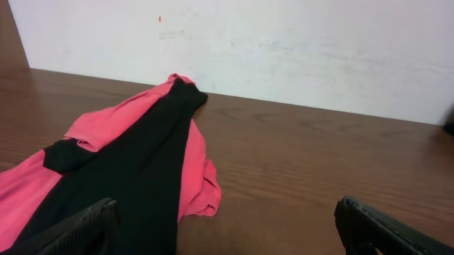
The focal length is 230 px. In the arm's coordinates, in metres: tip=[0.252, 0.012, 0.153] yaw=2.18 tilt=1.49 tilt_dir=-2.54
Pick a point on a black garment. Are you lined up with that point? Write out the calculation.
Black garment: at (130, 173)
Where the gripper would land if lowered vertically: below the picture
Error right in the picture ≈ -0.109 m
Error up in the picture ≈ 0.162 m
Picture right, in the arm's axes = (cos(yaw), sin(yaw)) = (cos(2.18), sin(2.18)) = (-0.572, 0.820)
Picture up, in the arm's axes = (-sin(yaw), cos(yaw)) = (-0.820, -0.572)
Move = error right * picture right + error up * picture up = -0.109 * (-0.572, 0.820) + 0.162 * (-0.820, -0.572) = (-0.070, -0.182) m
Target = tip + move = (0.252, 0.012) + (-0.070, -0.182) = (0.182, -0.170) m
Length of the move = sqrt((-0.070)^2 + (-0.182)^2) = 0.195 m
Lined up (within 0.02 m)? 0.195 >= 0.02, so no
